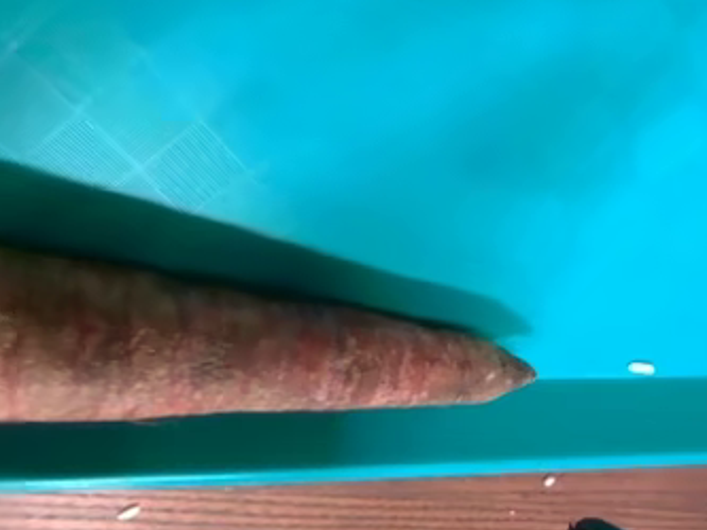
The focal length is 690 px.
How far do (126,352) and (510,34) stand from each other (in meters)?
0.07

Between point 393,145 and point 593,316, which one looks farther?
point 593,316

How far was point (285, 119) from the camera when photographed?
107 mm

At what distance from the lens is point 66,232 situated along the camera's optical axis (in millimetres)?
107

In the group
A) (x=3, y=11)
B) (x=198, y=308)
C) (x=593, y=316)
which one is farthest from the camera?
(x=593, y=316)

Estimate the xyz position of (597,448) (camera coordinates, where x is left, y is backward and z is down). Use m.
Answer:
(-0.053, -0.160, 0.041)

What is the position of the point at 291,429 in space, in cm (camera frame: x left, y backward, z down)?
(1.2, -13.5, 3.3)

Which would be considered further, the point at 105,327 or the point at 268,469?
the point at 268,469

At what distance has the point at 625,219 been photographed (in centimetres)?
13.9

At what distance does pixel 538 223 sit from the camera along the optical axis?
0.13m

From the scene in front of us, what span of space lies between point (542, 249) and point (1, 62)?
0.325ft

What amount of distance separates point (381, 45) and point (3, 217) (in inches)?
2.50

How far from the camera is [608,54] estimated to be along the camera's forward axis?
4.55 inches

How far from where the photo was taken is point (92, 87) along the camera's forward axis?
95 millimetres

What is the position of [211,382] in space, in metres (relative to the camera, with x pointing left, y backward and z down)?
(0.023, -0.107, 0.019)

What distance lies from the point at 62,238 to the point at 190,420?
43 millimetres

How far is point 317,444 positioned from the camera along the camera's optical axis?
13.6 cm

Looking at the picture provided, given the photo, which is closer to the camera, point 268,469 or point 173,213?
point 173,213

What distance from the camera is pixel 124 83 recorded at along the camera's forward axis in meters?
0.10

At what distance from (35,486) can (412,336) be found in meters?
0.07

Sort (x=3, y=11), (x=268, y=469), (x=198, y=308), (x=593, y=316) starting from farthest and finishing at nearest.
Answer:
1. (x=593, y=316)
2. (x=268, y=469)
3. (x=198, y=308)
4. (x=3, y=11)

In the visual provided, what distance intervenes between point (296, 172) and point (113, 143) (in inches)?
1.16

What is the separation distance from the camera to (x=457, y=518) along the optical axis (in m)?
0.20
